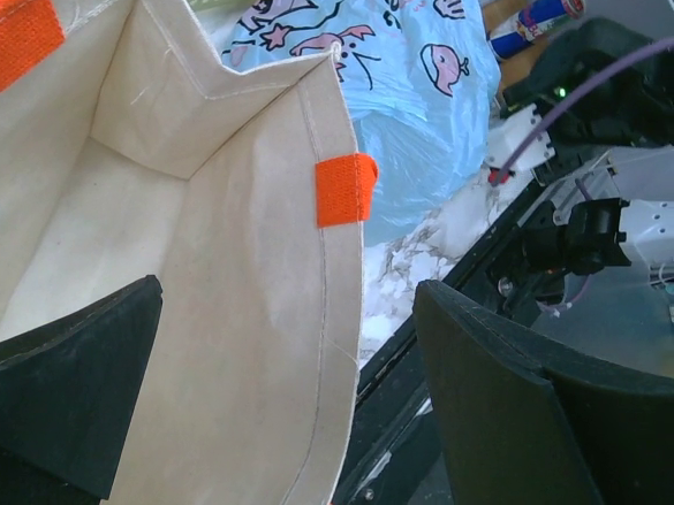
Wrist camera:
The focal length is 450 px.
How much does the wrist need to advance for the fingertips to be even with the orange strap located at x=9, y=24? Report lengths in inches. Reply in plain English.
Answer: The remaining forward travel before the fingers are even with the orange strap located at x=9, y=24 is 4 inches.
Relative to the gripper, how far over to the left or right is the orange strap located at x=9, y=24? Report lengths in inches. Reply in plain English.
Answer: Seen from the wrist camera, the orange strap located at x=9, y=24 is offset from the fingertips by 4 inches left.
